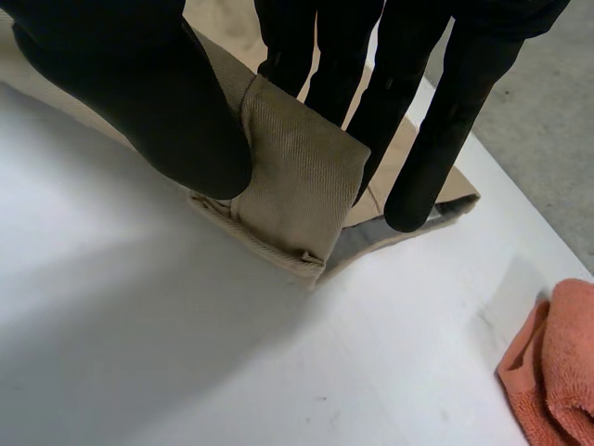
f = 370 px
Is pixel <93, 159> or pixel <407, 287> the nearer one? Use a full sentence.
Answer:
When pixel <93, 159> and pixel <407, 287> are compared by distance to the camera, the closer is pixel <93, 159>.
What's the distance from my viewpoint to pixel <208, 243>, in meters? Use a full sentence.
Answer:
The camera depth at pixel <208, 243> is 0.198 m.
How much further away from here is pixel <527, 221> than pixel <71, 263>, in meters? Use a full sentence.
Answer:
How much farther pixel <527, 221> is than pixel <71, 263> from the camera: 0.373 m.
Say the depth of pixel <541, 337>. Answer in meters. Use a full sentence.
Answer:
The estimated depth of pixel <541, 337> from the camera is 0.319 m.
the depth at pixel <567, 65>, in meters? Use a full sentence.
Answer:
Measured from the camera, pixel <567, 65> is 0.532 m away.
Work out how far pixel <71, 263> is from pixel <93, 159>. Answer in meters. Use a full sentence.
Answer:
Pixel <71, 263> and pixel <93, 159> are 0.060 m apart.
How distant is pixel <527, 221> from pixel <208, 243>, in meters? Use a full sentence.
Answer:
The vector from pixel <208, 243> to pixel <527, 221> has a length of 0.510 m.
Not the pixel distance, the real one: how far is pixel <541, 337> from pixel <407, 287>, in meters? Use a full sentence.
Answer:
A straight line from pixel <541, 337> to pixel <407, 287> would be 0.150 m long.
